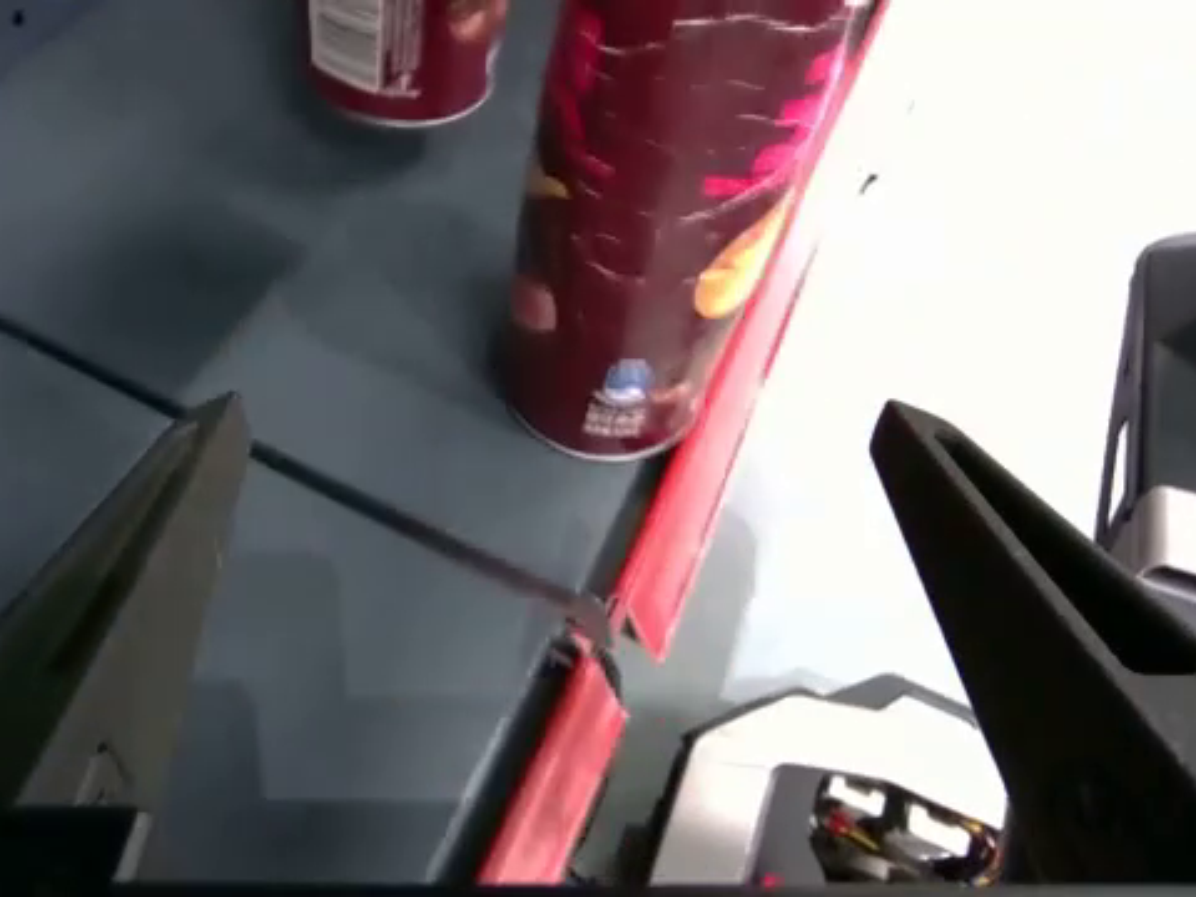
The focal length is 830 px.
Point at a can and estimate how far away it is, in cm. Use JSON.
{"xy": [691, 83], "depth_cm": 15.2}
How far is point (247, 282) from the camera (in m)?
0.283
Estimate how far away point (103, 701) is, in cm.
8.2
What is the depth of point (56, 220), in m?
0.291
